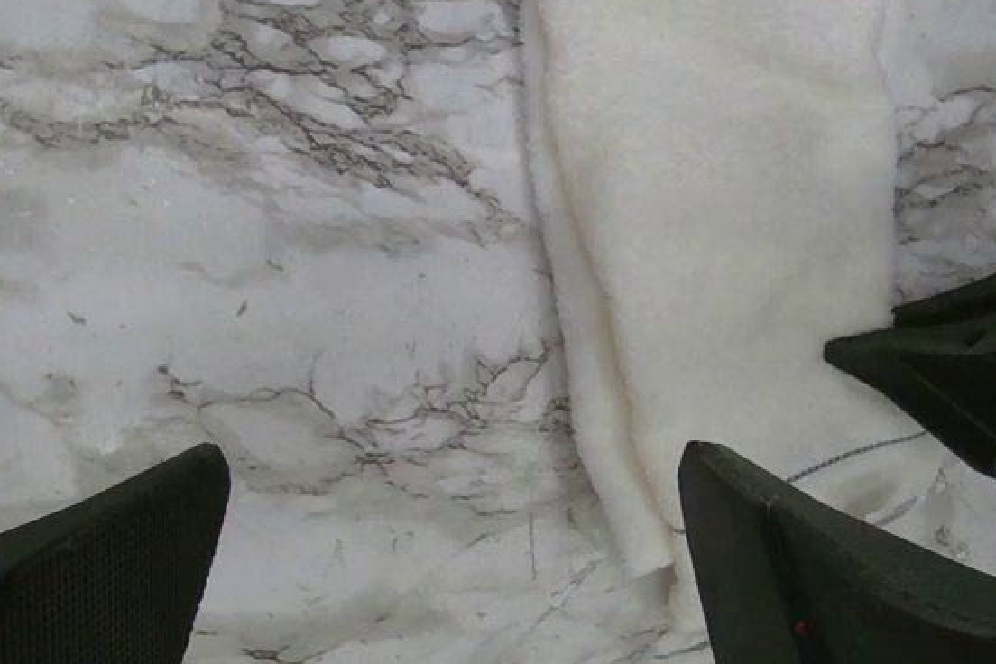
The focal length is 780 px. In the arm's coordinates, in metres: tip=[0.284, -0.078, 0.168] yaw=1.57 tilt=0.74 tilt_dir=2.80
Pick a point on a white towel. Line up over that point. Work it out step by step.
White towel: at (710, 46)
Where the gripper would land: (346, 335)
Gap right in the image: about 0.139 m
Gap up in the image: about 0.109 m
Image right, in the arm's axes = (cos(yaw), sin(yaw)) = (cos(1.57), sin(1.57)) = (0.001, 1.000)
Image up, in the arm's axes = (-sin(yaw), cos(yaw)) = (-1.000, 0.001)
Move = gap right * image right + gap up * image up = 0.139 * (0.001, 1.000) + 0.109 * (-1.000, 0.001) = (-0.109, 0.139) m
Goal = tip + move = (0.284, -0.078) + (-0.109, 0.139) = (0.175, 0.061) m
Distance to move = sqrt((-0.109)^2 + 0.139^2) = 0.177 m
Lined up already (within 0.02 m)? 0.177 >= 0.02, so no
